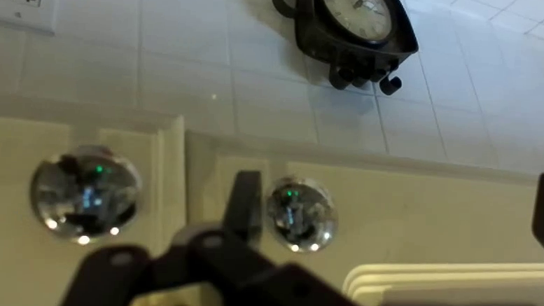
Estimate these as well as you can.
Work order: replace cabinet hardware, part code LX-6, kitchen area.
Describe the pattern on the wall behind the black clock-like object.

The wall has a grid of pale tiles separated by thin joint lines.

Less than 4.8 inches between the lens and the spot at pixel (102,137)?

no

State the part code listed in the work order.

LX-6

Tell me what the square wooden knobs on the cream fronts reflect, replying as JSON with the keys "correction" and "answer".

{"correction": "The knobs are round and shiny silver, not square and wooden.", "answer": "They reflect bright spots of light, including small green ones."}

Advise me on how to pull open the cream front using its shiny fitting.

Grip the rounded fitting from both sides and pull straight outward gently, as its polished surface may be slippery.

